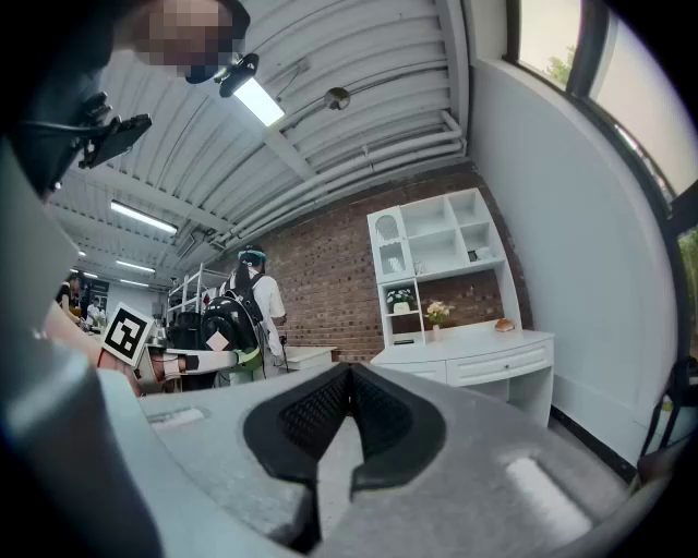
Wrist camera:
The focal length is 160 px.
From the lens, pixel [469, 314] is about 1.22 metres away.
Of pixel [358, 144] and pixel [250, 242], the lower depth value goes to pixel [358, 144].
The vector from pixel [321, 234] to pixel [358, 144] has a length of 1.22 metres.
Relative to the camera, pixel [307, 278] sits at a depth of 2.01 metres.
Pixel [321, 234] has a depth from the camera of 2.06 metres.
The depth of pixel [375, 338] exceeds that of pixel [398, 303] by 0.28 metres.
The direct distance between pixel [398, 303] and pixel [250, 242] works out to 2.82 metres.
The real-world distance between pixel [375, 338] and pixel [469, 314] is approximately 0.88 metres.
